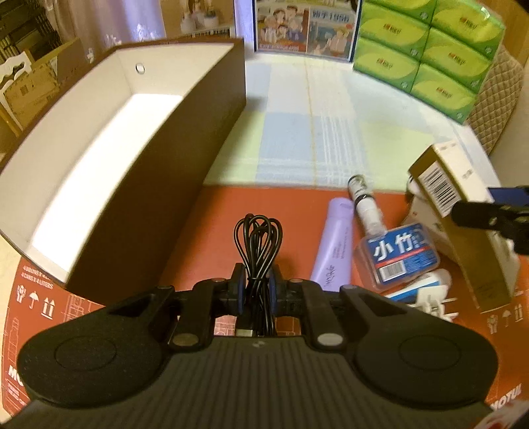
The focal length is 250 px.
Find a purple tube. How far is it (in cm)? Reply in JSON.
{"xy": [334, 244], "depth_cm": 22.6}
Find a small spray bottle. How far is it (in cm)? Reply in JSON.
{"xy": [363, 205], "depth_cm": 23.3}
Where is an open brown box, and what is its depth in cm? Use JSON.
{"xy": [139, 184], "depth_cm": 16.6}
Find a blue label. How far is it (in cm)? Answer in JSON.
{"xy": [398, 254], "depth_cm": 20.5}
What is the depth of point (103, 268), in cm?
14.1
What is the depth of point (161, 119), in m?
0.358
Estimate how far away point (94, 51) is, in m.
1.124
